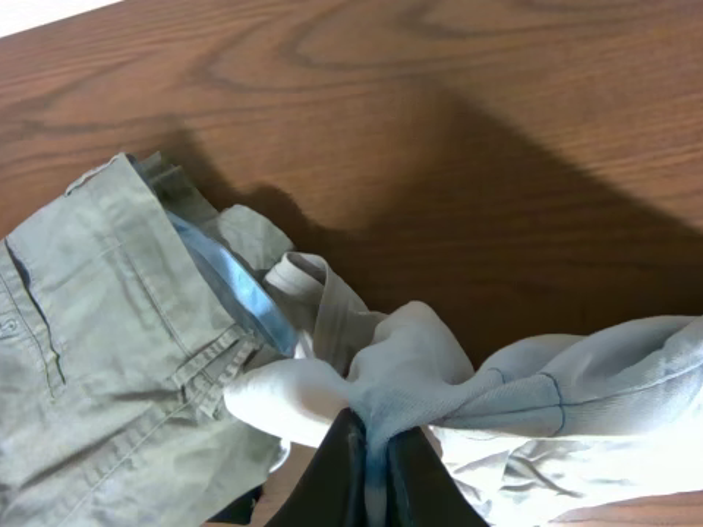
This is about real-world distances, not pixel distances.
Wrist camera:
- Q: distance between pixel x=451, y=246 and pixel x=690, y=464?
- Looks like 21.9 centimetres.
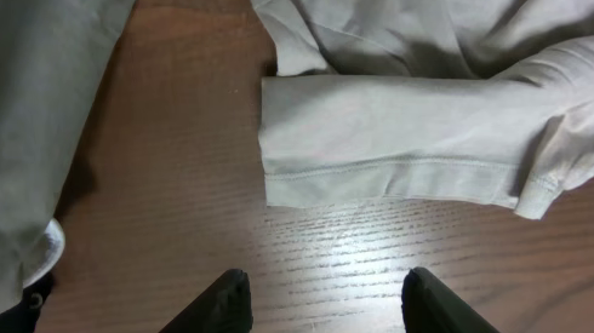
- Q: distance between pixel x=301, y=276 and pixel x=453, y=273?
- Looks like 9.2 centimetres.
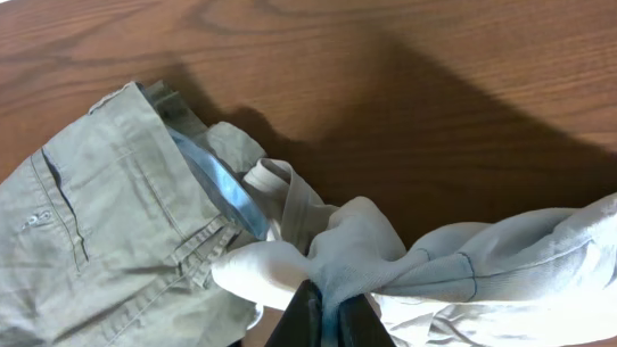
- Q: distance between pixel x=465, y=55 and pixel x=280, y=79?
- Looks like 19.7 centimetres.
